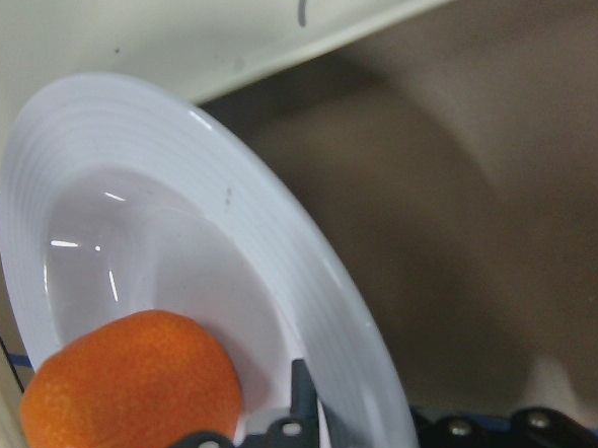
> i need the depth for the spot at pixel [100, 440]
13.9 cm
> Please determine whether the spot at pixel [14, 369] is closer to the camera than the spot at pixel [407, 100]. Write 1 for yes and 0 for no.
0
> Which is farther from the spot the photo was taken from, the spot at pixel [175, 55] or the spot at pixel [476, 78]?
the spot at pixel [175, 55]
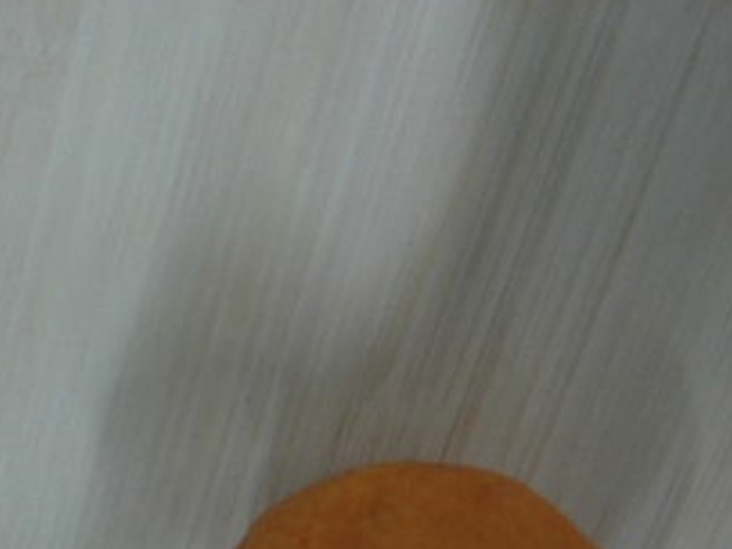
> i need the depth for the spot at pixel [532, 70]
16.5 cm
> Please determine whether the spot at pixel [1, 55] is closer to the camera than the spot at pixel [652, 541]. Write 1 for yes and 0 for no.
1
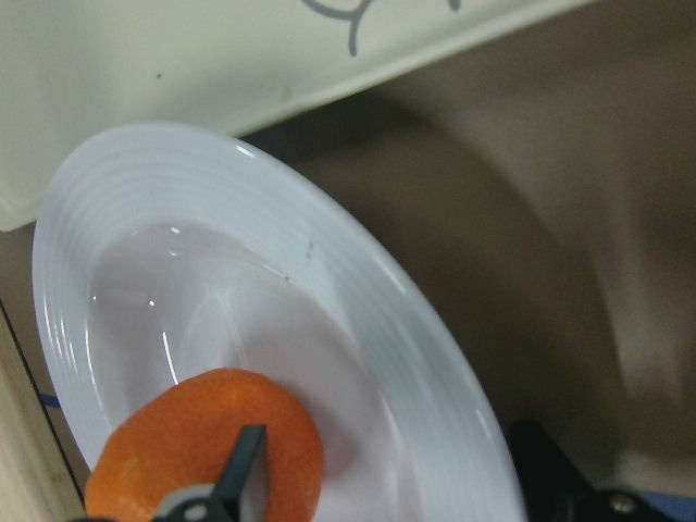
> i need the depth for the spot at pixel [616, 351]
12.2 cm
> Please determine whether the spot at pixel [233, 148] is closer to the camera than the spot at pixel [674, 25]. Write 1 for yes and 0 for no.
0
